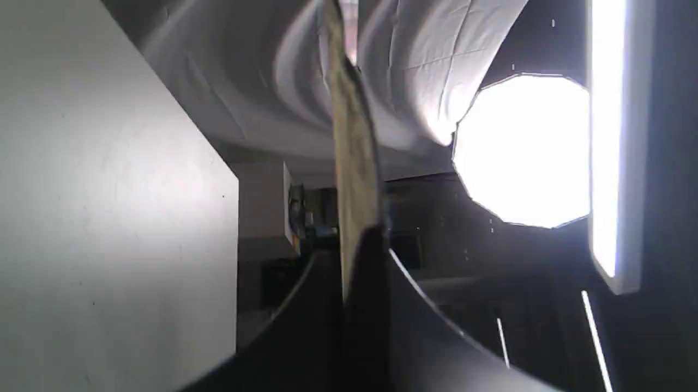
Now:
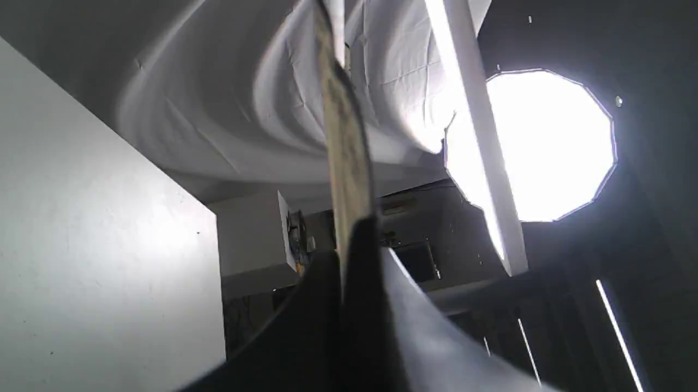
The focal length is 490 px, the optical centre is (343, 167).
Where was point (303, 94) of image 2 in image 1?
[324, 67]
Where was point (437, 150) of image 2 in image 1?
[447, 142]
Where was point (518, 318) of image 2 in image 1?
[497, 317]
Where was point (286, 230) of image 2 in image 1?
[287, 203]
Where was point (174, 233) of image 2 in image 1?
[203, 194]
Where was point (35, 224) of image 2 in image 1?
[90, 170]
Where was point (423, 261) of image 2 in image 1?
[411, 249]
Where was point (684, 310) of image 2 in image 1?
[663, 331]
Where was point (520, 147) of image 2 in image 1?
[530, 150]
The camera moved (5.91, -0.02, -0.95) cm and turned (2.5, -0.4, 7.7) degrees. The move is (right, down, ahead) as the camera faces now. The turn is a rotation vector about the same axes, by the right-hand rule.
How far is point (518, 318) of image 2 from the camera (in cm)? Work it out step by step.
Match in image 1: (497, 317)
Lens distortion: small
Without the rotation = (497, 317) rotated by (-2.5, 0.4, -7.7) degrees = (523, 318)
Disparity in x = 523 - 518 = 5 px, too small to triangulate
Depth by eye ≈ 568.6 cm
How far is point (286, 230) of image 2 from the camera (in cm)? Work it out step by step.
Match in image 1: (287, 203)
Lens distortion: small
Without the rotation = (287, 203) rotated by (-2.5, 0.4, -7.7) degrees = (297, 231)
Disparity in x = 297 - 286 = 11 px
Pixels from centre = 297 - 343 = -46 px
Depth = (focal length · move right - pixels from centre · move ahead) / disparity = (490 · 5.91 - (-46) · (-0.95)) / 11 = (2895.9 - 43.7) / 11 = 2852.2 / 11 = 259.3 cm
